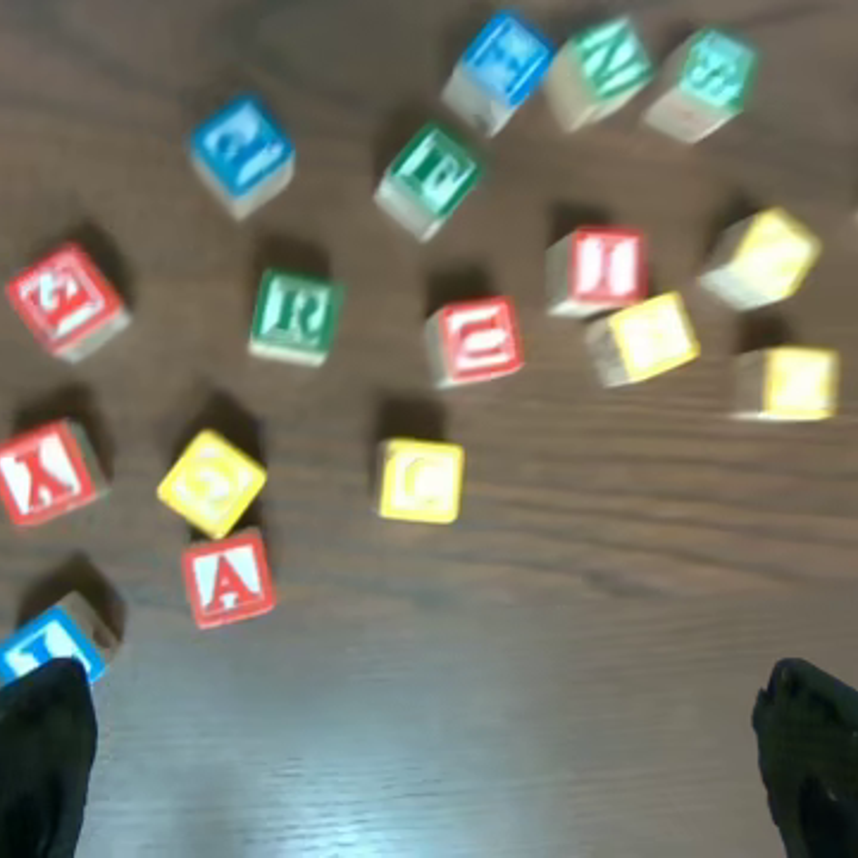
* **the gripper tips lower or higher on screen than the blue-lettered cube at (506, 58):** lower
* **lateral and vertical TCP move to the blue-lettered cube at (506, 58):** right: 35 millimeters; up: 70 millimeters
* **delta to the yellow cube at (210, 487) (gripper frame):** left: 78 millimeters; down: 75 millimeters; forward: 180 millimeters
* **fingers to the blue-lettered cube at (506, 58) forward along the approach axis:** 279 millimeters
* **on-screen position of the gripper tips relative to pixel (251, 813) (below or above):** above
